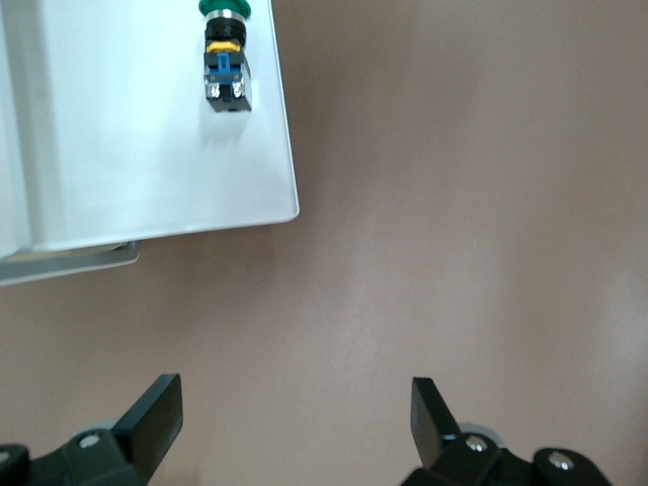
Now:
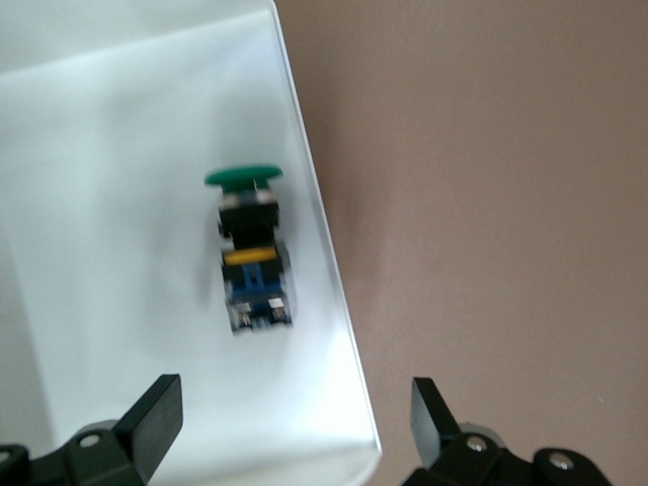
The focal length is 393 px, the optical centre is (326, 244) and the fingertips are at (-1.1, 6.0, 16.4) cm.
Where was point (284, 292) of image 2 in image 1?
[242, 76]
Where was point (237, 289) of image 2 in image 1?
[212, 70]
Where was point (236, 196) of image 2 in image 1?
[218, 14]
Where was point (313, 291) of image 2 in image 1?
[263, 94]
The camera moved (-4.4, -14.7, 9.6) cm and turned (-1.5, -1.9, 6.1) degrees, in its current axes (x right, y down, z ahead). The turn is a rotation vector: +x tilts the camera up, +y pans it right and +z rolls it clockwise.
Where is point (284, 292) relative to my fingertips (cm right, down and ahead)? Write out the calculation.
In image 1: (242, 76)
Lens distortion: small
Corrected for the turn = (242, 76) rotated by (1.5, 1.9, -6.1) degrees = (237, 74)
Parallax in y = 74 - 292 = -218 px
Pixels from centre = 74 - 244 = -170 px
Depth = (focal length * move down - pixels from centre * move ahead) / parallax = (393 * (-14.7) - (-170) * 9.6) / (-218) = (-5777.1 - (-1632)) / (-218) = -4145.1 / (-218) = 19.0 cm
Right of the camera = (x - centre x) * depth / focal length = (284 - 326) * 19.0 / 393 = -2.0 cm
Down from the camera = (y - centre y) * depth / focal length = (292 - 244) * 19.0 / 393 = 2.3 cm
From the fingertips = (right, down, depth) - fingertips = (-2.0, 2.3, 19.0) - (-1.1, 6.0, 16.4) = (-0.9, -3.7, 2.6) cm
Between the fingers? no
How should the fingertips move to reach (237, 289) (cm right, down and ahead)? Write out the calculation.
In image 1: (212, 70)
Lens distortion: small
Corrected for the turn = (212, 70) rotated by (1.5, 1.9, -6.1) degrees = (206, 72)
Parallax in y = 72 - 289 = -217 px
Pixels from centre = 72 - 244 = -172 px
Depth = (focal length * move down - pixels from centre * move ahead) / parallax = (393 * (-14.7) - (-172) * 9.6) / (-217) = (-5777.1 - (-1651.2)) / (-217) = -4125.9 / (-217) = 19.0 cm
Right of the camera = (x - centre x) * depth / focal length = (237 - 326) * 19.0 / 393 = -4.3 cm
Down from the camera = (y - centre y) * depth / focal length = (289 - 244) * 19.0 / 393 = 2.2 cm
From the fingertips = (right, down, depth) - fingertips = (-4.3, 2.2, 19.0) - (-1.1, 6.0, 16.4) = (-3.2, -3.8, 2.6) cm
Between the fingers? no
